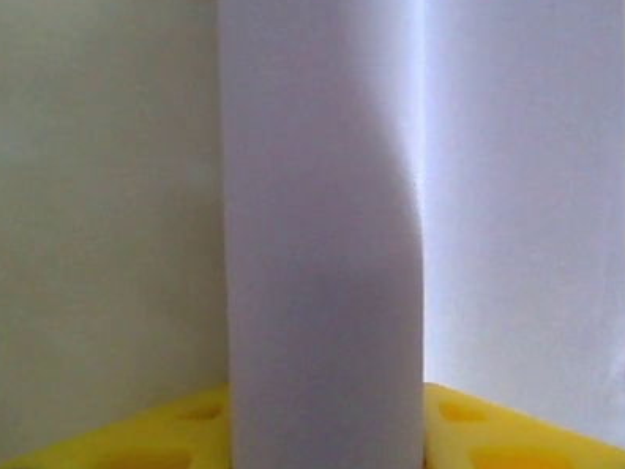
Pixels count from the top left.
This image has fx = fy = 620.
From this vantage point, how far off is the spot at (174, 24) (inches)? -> approximately 3.5 inches
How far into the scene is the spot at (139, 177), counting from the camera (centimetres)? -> approximately 9.0 centimetres
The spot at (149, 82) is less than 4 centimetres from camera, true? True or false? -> false
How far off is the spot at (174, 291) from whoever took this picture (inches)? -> approximately 3.7 inches
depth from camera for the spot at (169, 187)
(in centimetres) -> approximately 9.1 centimetres
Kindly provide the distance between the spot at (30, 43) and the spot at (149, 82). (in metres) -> approximately 0.016 metres
